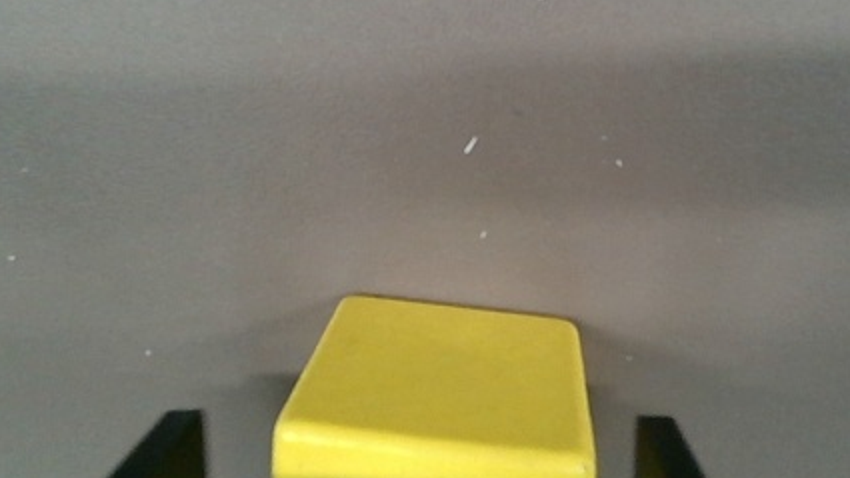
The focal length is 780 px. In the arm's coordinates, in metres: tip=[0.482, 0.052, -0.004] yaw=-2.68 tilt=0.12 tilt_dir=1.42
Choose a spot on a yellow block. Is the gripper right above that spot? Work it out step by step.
Yellow block: pixel (437, 439)
Going straight down, the gripper lands at: (428, 438)
Error right in the image ≈ 0.007 m
Error up in the image ≈ 0.026 m
Image right, in the arm's axes = (cos(yaw), sin(yaw)) = (cos(-2.68), sin(-2.68)) = (-0.895, -0.445)
Image up, in the arm's axes = (-sin(yaw), cos(yaw)) = (0.445, -0.895)
Move = error right × image right + error up × image up = 0.007 × (-0.895, -0.445) + 0.026 × (0.445, -0.895) = (0.005, -0.026) m
Target = tip + move = (0.482, 0.052) + (0.005, -0.026) = (0.487, 0.026) m
Distance to move = √(0.005² + (-0.026)²) = 0.026 m
Lined up (within 0.02 m)? 0.026 ≥ 0.02, so no
